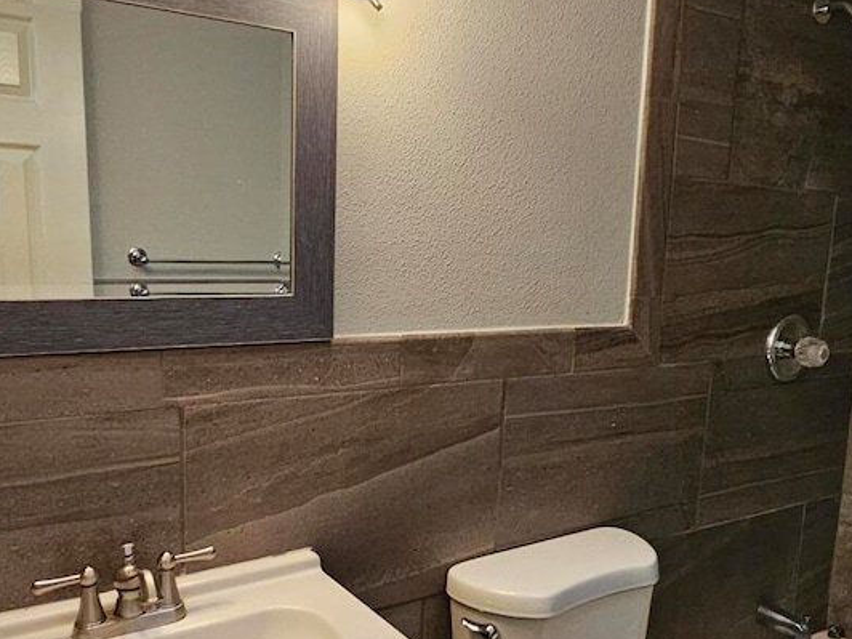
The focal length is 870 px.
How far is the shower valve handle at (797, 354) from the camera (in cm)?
209.2
